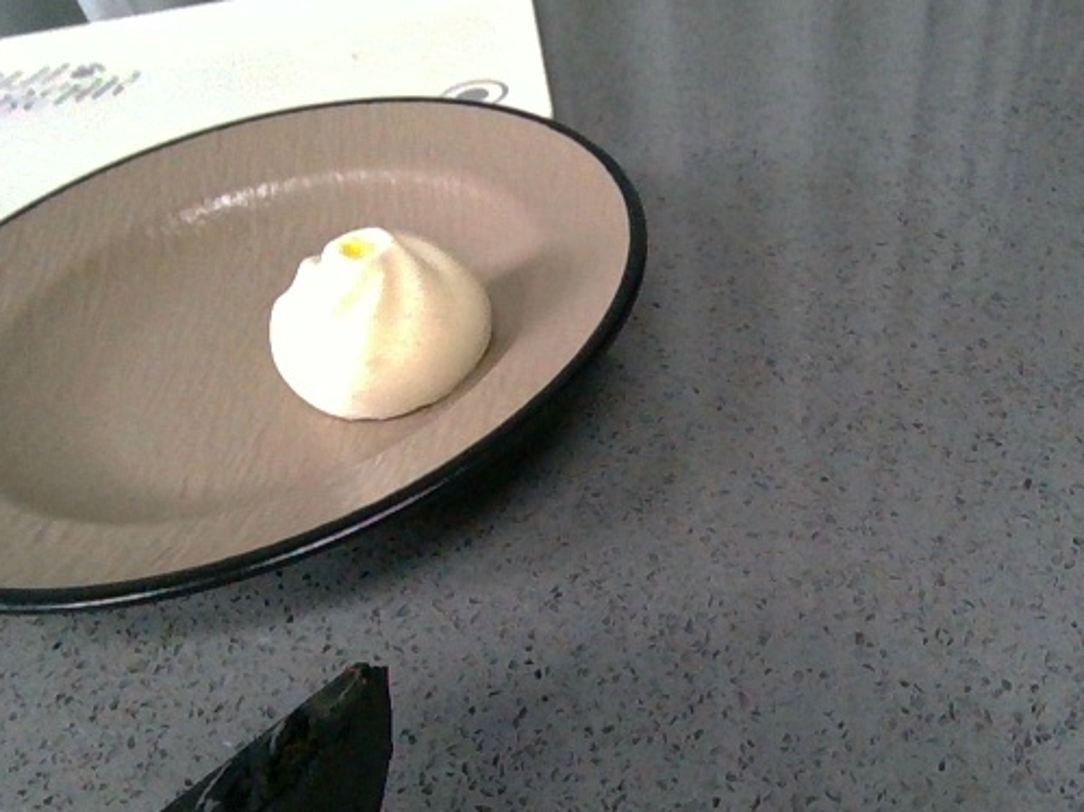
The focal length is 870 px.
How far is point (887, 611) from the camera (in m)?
0.202
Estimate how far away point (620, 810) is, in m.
0.177
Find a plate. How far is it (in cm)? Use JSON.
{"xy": [85, 465], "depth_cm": 23.2}
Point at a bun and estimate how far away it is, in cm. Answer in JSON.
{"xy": [381, 326], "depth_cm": 21.3}
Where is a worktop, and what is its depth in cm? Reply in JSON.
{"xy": [930, 400], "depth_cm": 24.9}
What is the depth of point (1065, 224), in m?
0.303
